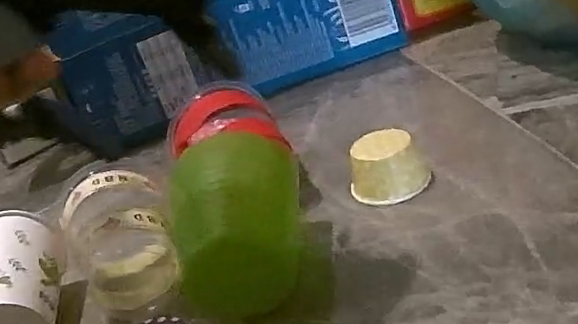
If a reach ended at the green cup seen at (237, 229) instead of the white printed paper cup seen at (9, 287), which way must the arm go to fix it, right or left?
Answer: left
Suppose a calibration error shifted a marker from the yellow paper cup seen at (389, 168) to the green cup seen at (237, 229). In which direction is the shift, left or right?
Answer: left
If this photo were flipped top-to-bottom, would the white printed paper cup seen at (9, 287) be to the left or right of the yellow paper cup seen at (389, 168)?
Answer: left
